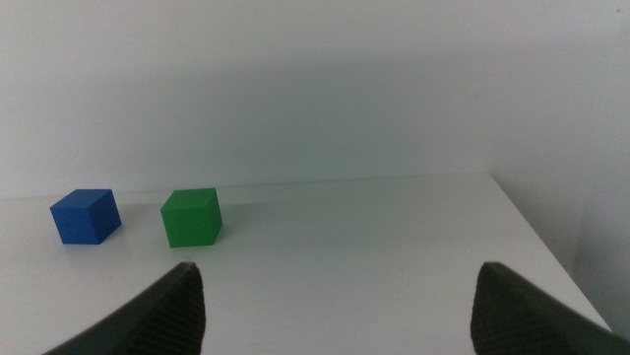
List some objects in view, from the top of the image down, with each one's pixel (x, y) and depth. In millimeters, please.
- blue cube: [84, 216]; 530 mm
- green cube: [191, 217]; 502 mm

